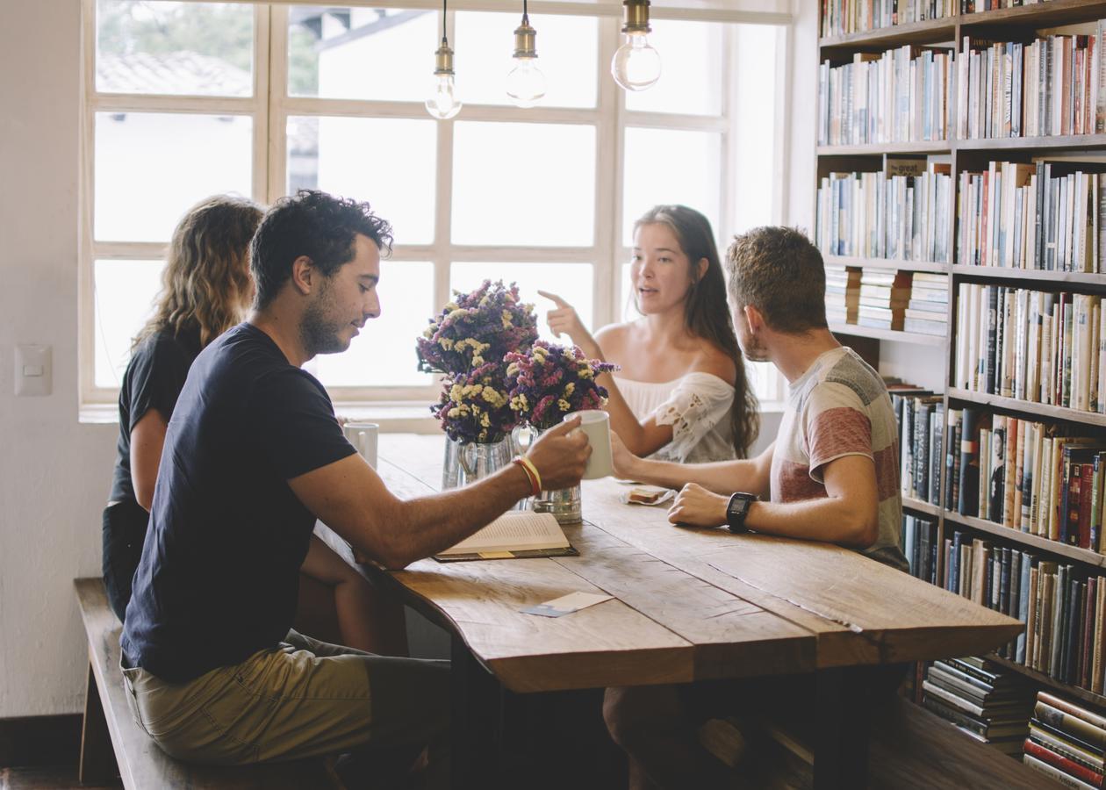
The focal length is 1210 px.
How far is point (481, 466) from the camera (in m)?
2.543
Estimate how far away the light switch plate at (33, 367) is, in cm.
332.2
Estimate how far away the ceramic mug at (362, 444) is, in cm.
282.8
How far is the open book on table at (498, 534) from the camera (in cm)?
228.3
